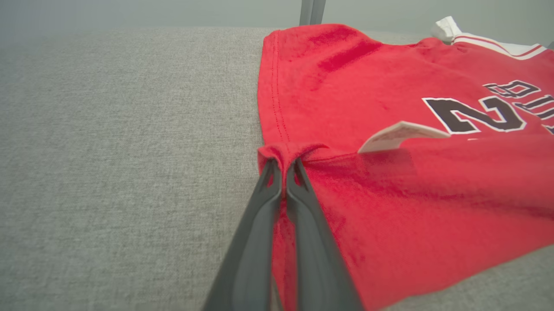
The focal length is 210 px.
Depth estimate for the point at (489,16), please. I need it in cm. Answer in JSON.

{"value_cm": 62.2}

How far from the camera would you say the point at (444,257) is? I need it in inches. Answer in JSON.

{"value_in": 4.2}

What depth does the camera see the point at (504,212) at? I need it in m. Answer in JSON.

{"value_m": 0.124}

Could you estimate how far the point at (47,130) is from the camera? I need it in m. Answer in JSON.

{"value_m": 0.142}

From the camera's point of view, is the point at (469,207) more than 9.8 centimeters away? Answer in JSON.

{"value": true}

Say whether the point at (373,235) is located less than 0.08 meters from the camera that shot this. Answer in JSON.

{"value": false}

